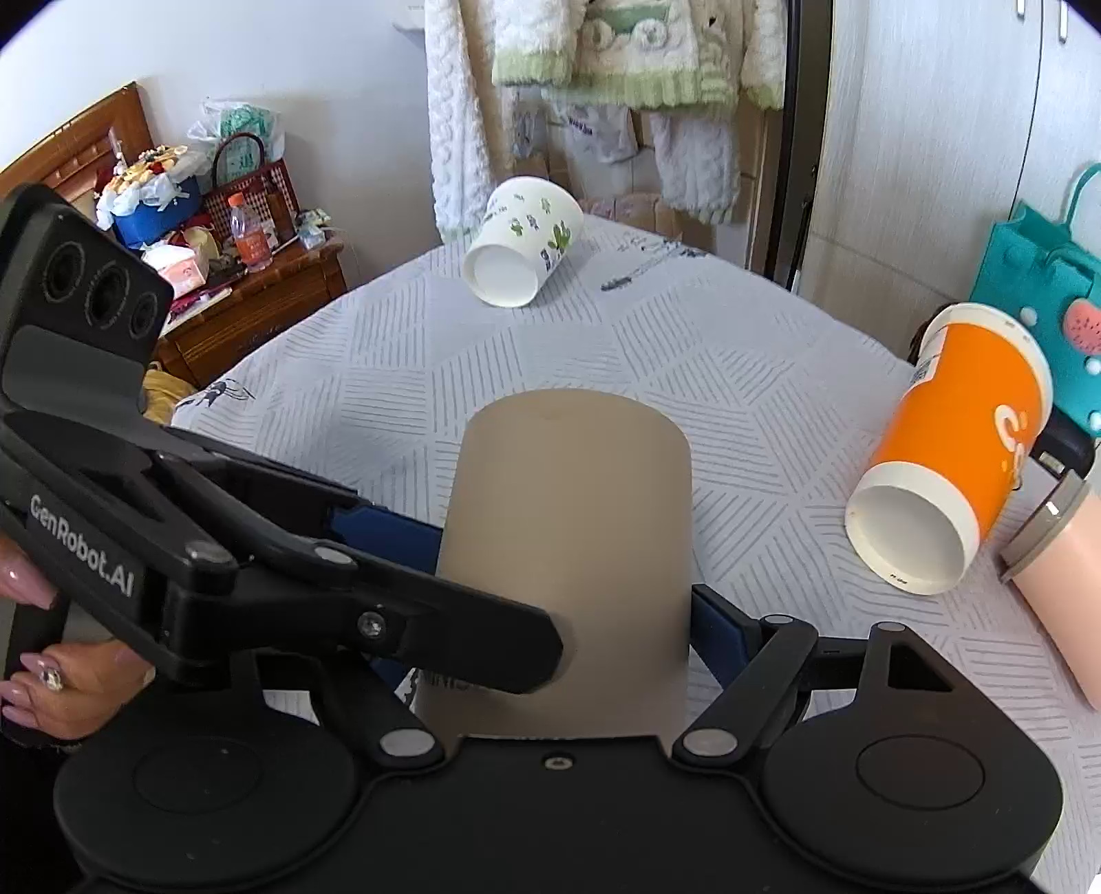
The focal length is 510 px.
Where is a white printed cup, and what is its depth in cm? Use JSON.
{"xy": [529, 227], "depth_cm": 29.6}
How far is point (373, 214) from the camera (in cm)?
123.1
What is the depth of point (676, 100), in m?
0.536
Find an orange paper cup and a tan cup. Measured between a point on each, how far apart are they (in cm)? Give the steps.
Orange paper cup: at (934, 488), depth: about 14.7 cm
Tan cup: at (571, 498), depth: about 11.5 cm
Offset in the image plane: about 13.3 cm
Depth offset = 14.7 - 11.5 = 3.2 cm
Straight-line distance = sqrt(offset in the image plane^2 + depth offset^2) = sqrt(13.3^2 + 3.2^2) = 13.7 cm
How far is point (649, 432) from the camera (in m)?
0.126
